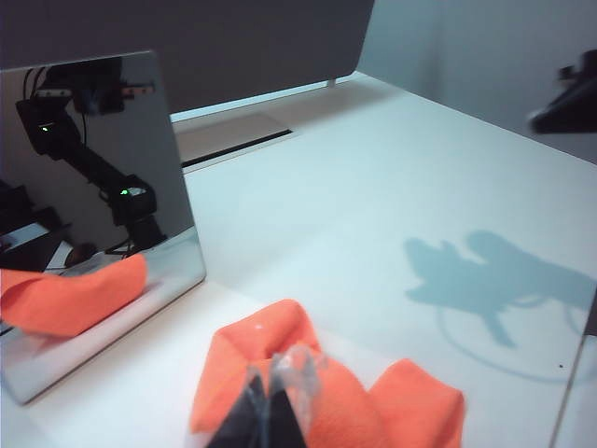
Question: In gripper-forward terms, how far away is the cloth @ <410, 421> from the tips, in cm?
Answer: 16

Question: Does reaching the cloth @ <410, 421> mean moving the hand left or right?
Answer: right

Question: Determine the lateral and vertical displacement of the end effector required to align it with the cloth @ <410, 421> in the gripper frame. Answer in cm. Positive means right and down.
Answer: [9, 22]

